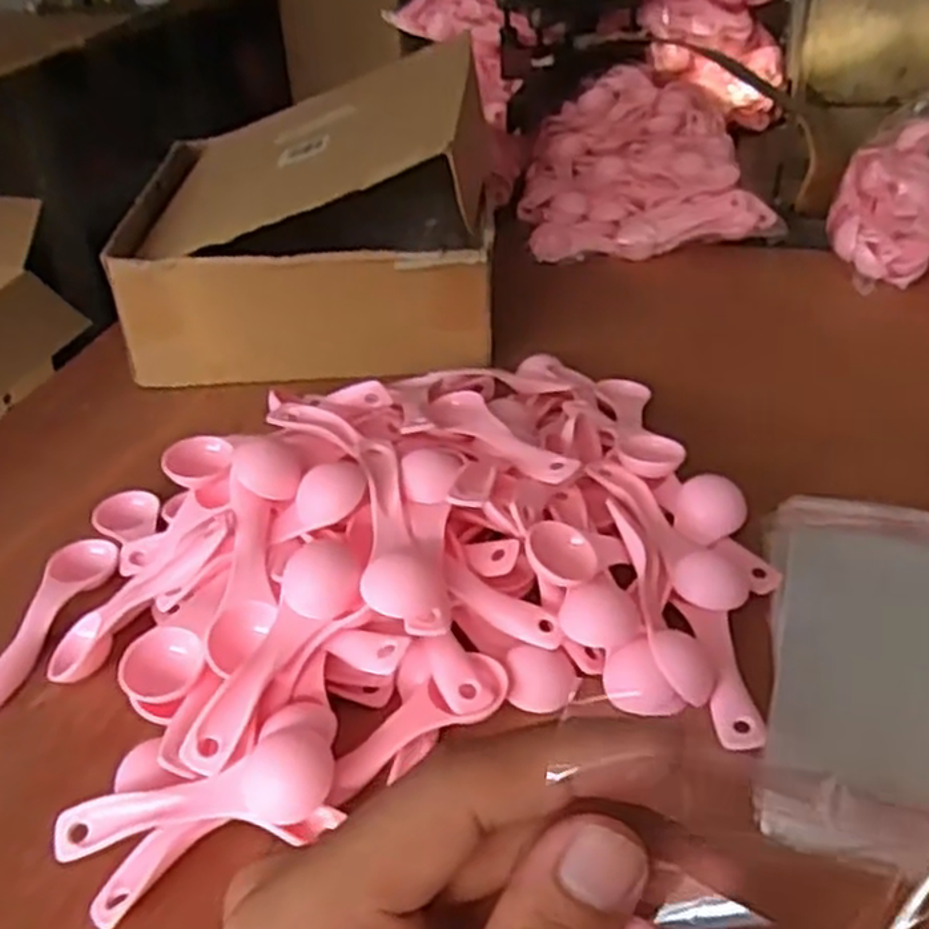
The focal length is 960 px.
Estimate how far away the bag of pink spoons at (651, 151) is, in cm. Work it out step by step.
Edge pixels: (517, 212), (777, 214)
Physical size ≈ 25.5 cm
Size in pixels = √((777 - 517)² + (214 - 212)²) = 260 px
Distance = focal length · physical size / size in pixels = 960 · 25.5 / 260 = 94.2 cm
